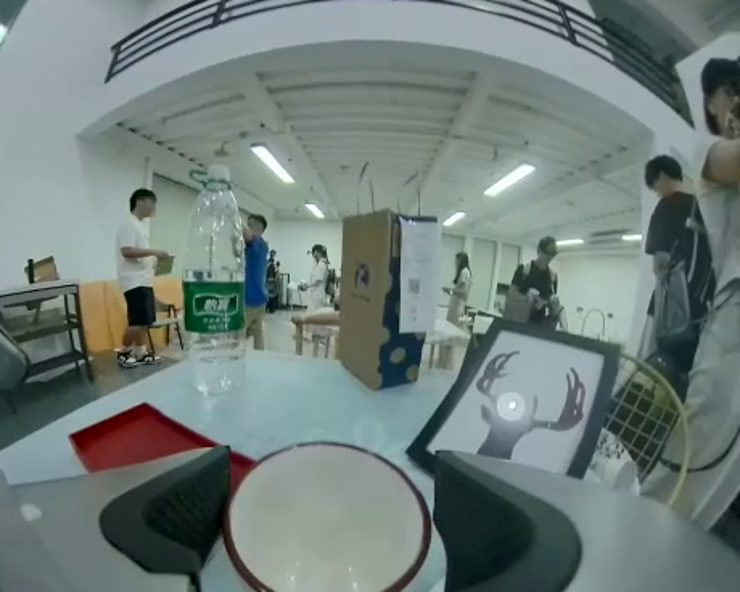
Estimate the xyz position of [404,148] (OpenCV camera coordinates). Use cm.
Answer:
(48.2, -192.6, 304.4)

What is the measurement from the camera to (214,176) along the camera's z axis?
0.942 ft

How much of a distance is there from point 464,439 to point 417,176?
3.88 meters

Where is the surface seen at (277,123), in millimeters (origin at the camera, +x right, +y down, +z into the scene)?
(-934, -1927, 2318)

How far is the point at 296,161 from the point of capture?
11.297 ft

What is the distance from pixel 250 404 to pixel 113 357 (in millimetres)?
2790

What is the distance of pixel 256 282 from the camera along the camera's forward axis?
2.13 metres

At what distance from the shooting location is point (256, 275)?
2125mm

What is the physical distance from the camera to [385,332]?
14.16 inches

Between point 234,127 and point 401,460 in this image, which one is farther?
point 234,127

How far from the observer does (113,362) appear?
59.49 inches

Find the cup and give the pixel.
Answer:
[325,530]

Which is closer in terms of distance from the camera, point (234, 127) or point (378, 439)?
point (378, 439)

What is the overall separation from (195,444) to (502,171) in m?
4.07

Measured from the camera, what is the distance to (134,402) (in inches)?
8.22

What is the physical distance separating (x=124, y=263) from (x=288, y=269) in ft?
12.30

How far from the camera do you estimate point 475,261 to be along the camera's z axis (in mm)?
5273

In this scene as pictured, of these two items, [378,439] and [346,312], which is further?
[346,312]
